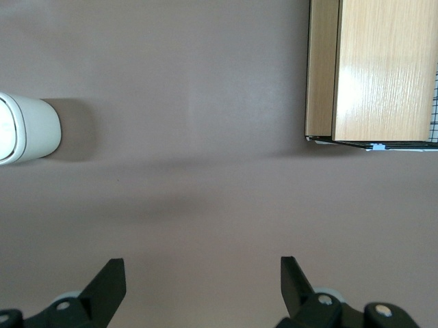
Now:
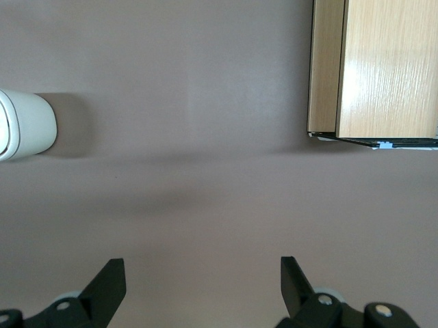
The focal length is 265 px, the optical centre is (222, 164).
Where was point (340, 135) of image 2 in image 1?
[336, 138]
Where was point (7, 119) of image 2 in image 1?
[15, 123]
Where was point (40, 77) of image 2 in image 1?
[46, 83]
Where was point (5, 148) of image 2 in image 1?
[12, 151]
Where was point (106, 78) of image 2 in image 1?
[109, 85]
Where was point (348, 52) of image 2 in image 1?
[343, 59]
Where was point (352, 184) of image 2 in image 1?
[349, 187]
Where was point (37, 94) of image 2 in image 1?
[42, 100]
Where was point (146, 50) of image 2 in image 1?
[148, 57]
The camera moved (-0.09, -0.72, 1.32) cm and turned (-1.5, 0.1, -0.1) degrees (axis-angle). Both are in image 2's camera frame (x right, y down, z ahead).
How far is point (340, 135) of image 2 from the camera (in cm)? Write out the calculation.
Same point in image 1: (336, 138)
Lens distortion: small
With the camera's turn undone = (336, 138) rotated by (1.5, -0.1, 0.1) degrees = (336, 131)
Shift in x = 336 - 340 = -4 px, too small to triangulate
Depth ≈ 41.3 cm
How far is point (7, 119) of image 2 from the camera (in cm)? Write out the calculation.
Same point in image 1: (15, 123)
Lens distortion: small
With the camera's turn undone = (15, 123) rotated by (1.5, -0.1, 0.1) degrees = (13, 115)
Shift in x = 13 - 7 = 6 px, too small to triangulate
Depth ≈ 42.8 cm
